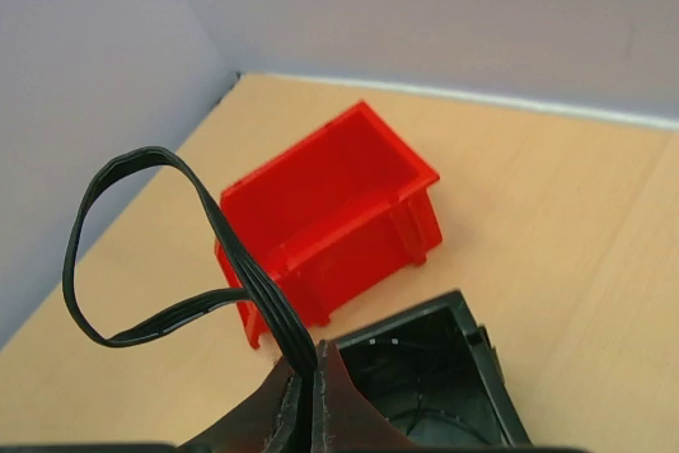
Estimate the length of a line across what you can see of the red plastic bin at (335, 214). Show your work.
True size ≈ 12.8 cm
Edge pixels: (298, 143), (385, 277)
Apparent size = sqrt((385 - 298)^2 + (277 - 143)^2) = 160 px
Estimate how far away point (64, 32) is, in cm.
53.9
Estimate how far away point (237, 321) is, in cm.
44.0
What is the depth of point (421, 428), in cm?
32.6
